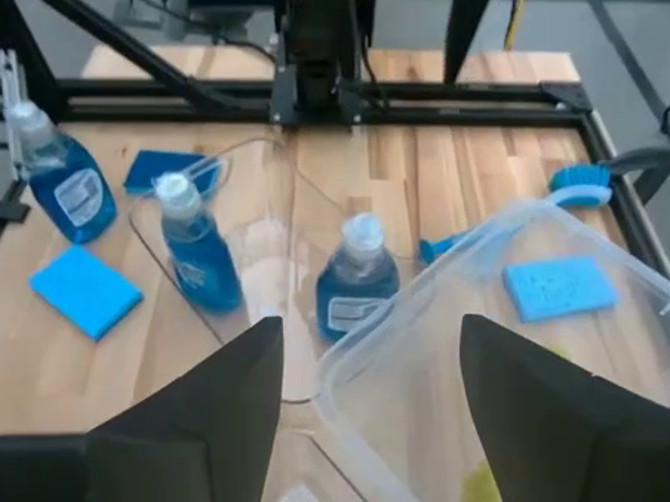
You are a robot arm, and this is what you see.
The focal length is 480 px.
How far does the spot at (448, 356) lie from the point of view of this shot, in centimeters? 47.3
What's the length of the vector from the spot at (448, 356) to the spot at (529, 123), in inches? 14.8
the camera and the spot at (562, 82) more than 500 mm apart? Yes.
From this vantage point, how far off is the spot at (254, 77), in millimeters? 721
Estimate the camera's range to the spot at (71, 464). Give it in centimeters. 3.5
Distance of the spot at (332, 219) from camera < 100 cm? Yes.
